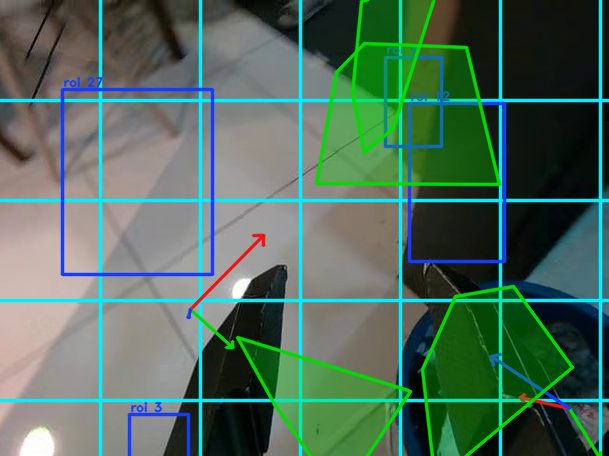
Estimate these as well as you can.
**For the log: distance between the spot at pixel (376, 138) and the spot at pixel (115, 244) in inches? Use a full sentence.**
The spot at pixel (376, 138) and the spot at pixel (115, 244) are 27.5 inches apart.

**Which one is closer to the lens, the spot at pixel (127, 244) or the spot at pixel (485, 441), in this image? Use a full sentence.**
The nearer to the camera, of the spot at pixel (127, 244) and the spot at pixel (485, 441), is the spot at pixel (485, 441).

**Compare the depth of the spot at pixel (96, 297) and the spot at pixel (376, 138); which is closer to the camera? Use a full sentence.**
Of the spot at pixel (96, 297) and the spot at pixel (376, 138), the shallower in depth is the spot at pixel (96, 297).

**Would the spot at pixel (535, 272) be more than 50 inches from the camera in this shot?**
no

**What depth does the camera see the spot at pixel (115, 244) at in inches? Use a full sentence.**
The depth at the spot at pixel (115, 244) is 36.6 inches.

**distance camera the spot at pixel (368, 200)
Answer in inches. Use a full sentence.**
The photo places the spot at pixel (368, 200) at a depth of 36.5 inches.

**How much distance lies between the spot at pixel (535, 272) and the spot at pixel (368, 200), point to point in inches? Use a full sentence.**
The real-world distance between the spot at pixel (535, 272) and the spot at pixel (368, 200) is approximately 18.0 inches.

